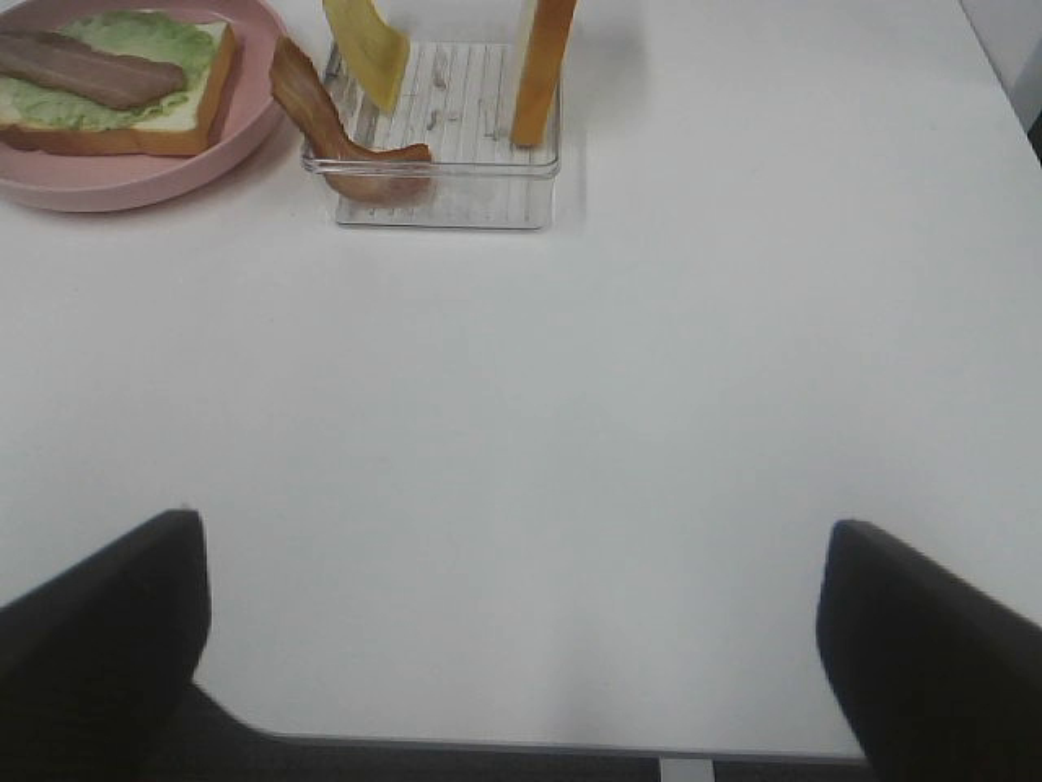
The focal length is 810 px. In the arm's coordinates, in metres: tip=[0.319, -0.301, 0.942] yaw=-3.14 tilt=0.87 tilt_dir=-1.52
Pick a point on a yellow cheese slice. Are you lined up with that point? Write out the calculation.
Yellow cheese slice: pixel (375, 49)
Spot straight below the gripper: (540, 720)
Error right in the picture ≈ -0.095 m
Error up in the picture ≈ 0.376 m
Picture right, in the arm's axes = (cos(yaw), sin(yaw)) = (cos(-3.14), sin(-3.14)) = (-1.000, -0.002)
Picture up, in the arm's axes = (-sin(yaw), cos(yaw)) = (0.002, -1.000)
Move = error right × picture right + error up × picture up = -0.095 × (-1.000, -0.002) + 0.376 × (0.002, -1.000) = (0.096, -0.376) m
Target = tip + move = (0.319, -0.301) + (0.096, -0.376) = (0.415, -0.677) m
Distance to move = √(0.096² + (-0.376)²) = 0.388 m
Lined up (within 0.02 m)? 0.388 ≥ 0.02, so no
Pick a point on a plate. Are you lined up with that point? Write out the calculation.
Plate: pixel (109, 183)
Spot straight below the gripper: (540, 720)
Error right in the picture ≈ -0.239 m
Error up in the picture ≈ 0.281 m
Picture right, in the arm's axes = (cos(yaw), sin(yaw)) = (cos(-3.14), sin(-3.14)) = (-1.000, -0.002)
Picture up, in the arm's axes = (-sin(yaw), cos(yaw)) = (0.002, -1.000)
Move = error right × picture right + error up × picture up = -0.239 × (-1.000, -0.002) + 0.281 × (0.002, -1.000) = (0.240, -0.281) m
Target = tip + move = (0.319, -0.301) + (0.240, -0.281) = (0.559, -0.582) m
Distance to move = √(0.240² + (-0.281)²) = 0.370 m
Lined up (within 0.02 m)? 0.370 ≥ 0.02, so no
